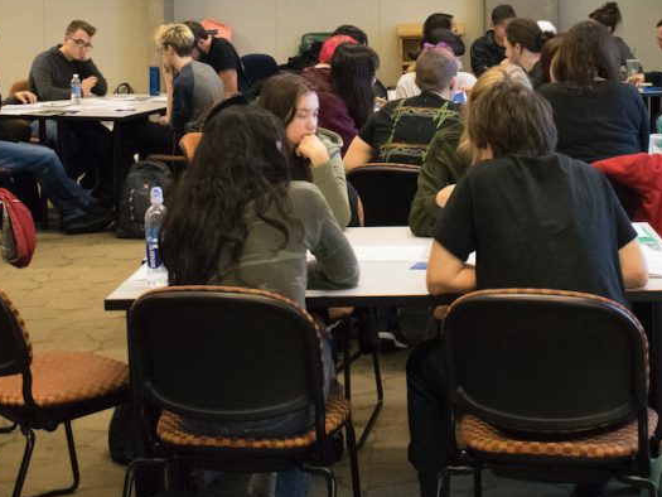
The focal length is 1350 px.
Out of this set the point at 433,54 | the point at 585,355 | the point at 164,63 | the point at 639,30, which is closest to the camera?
the point at 585,355

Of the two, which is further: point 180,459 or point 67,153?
point 67,153

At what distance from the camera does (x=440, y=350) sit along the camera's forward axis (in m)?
3.31

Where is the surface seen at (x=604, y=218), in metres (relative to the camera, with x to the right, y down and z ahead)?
(0.61, -0.07, 2.99)

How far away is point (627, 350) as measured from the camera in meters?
2.73

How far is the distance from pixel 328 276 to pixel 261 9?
30.6 feet

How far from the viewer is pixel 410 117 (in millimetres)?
5243

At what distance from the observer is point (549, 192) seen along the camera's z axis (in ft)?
9.74

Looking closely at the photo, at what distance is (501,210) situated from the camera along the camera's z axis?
2965 millimetres

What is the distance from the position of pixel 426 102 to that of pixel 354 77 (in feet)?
2.74

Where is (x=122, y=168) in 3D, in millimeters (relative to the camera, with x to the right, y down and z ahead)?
(-1297, -499, 8451)

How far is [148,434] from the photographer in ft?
10.1

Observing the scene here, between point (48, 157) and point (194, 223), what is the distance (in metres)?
5.19

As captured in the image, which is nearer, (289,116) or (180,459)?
(180,459)

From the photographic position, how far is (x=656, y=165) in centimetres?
426

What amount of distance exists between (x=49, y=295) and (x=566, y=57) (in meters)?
2.85

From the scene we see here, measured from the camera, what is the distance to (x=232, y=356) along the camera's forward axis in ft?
9.45

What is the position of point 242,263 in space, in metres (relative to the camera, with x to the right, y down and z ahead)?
(-0.20, 0.03, 3.09)

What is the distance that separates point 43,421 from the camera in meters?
3.28

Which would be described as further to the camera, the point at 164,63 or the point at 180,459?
the point at 164,63

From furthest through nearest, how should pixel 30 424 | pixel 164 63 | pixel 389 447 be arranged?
1. pixel 164 63
2. pixel 389 447
3. pixel 30 424

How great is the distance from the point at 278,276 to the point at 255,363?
0.95 ft

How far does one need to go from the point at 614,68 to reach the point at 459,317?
7.86 ft
